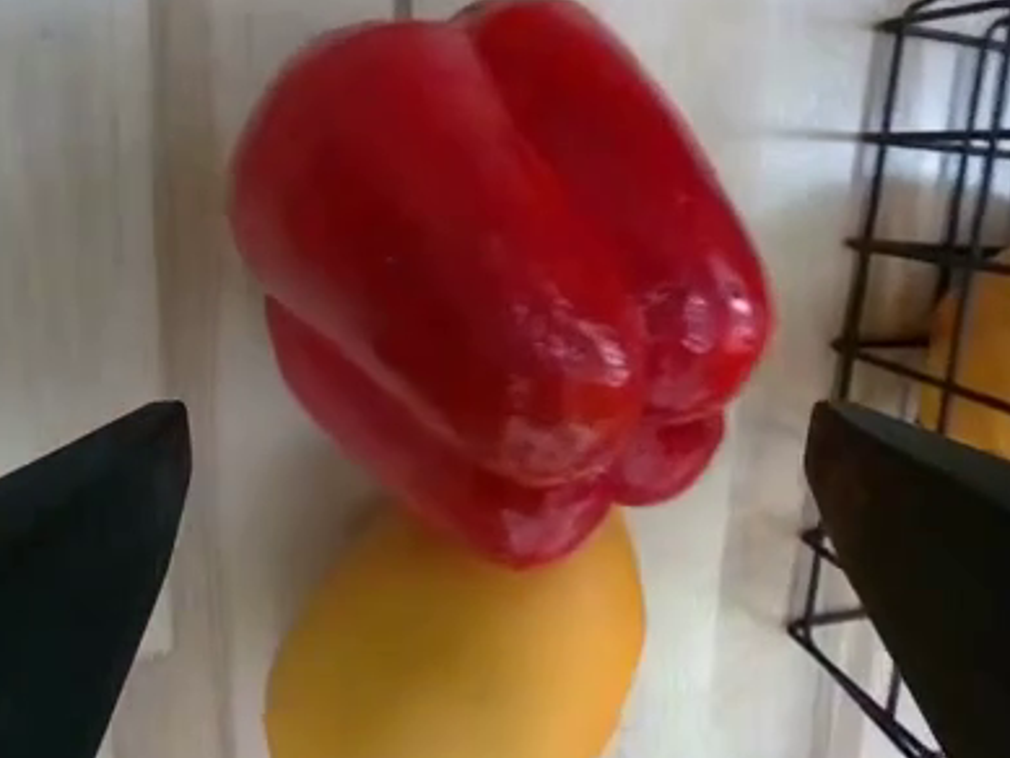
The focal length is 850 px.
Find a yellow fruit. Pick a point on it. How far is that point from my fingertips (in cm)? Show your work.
Where the fingertips would meet: pixel (523, 447), depth ~ 10.9 cm
Yellow fruit: pixel (455, 647), depth ~ 12.8 cm
Forward = object depth - fingertip depth = 12.8 - 10.9 = 1.9 cm
Right of the fingertips ~ -0.8 cm
Down from the fingertips ~ 3.4 cm
Total distance = sqrt(forward**2 + right**2 + down**2) = sqrt(1.9**2 + (-0.8)**2 + 3.4**2) = 4.0 cm
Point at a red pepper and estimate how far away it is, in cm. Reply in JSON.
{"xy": [497, 268], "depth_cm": 9.3}
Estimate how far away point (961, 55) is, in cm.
20.7
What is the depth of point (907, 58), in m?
0.201
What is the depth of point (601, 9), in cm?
17.2
